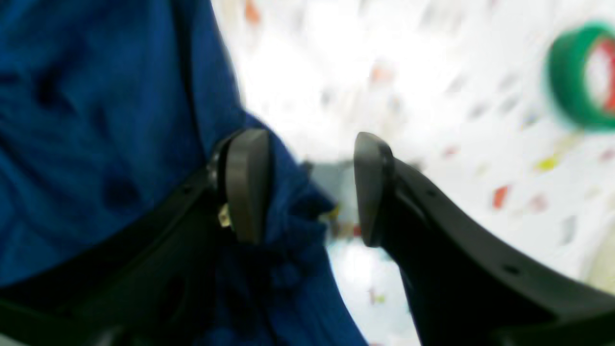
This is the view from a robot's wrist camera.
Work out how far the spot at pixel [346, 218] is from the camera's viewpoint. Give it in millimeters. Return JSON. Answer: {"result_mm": 124}
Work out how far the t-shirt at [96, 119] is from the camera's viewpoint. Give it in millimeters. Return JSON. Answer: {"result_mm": 100}
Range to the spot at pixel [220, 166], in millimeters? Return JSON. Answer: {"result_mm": 85}
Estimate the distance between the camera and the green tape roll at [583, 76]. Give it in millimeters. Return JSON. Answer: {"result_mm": 112}
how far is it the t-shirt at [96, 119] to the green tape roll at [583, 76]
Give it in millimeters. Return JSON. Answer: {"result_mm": 202}
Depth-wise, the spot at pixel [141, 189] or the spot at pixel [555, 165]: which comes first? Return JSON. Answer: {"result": "spot at pixel [141, 189]"}
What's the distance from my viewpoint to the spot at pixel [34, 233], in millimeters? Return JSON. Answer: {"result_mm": 104}
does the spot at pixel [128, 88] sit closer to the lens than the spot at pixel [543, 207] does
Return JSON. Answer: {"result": true}
